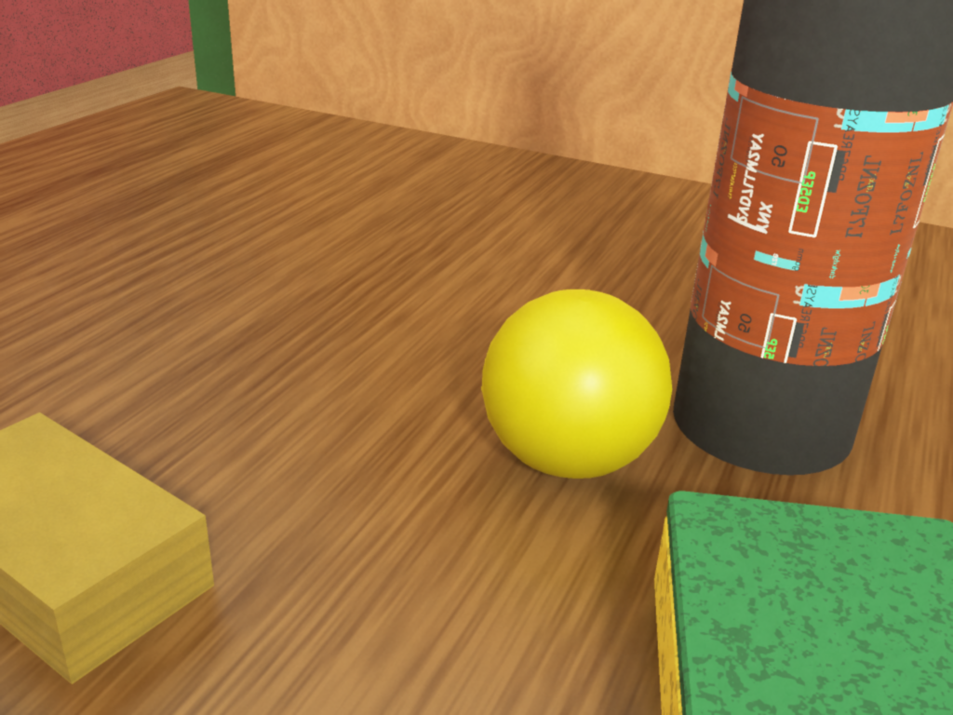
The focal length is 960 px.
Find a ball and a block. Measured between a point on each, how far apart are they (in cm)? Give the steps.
Ball: pixel (576, 384), depth ~ 26.2 cm
Block: pixel (88, 548), depth ~ 22.6 cm
Offset across the image ~ 12.4 cm
Depth offset = 26.2 - 22.6 = 3.6 cm
Distance = sqrt(offset across the image**2 + depth offset**2) = sqrt(12.4**2 + 3.6**2) = 12.9 cm
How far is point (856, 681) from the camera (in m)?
0.193
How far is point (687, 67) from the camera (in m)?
0.588
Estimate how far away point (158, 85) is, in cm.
325.9
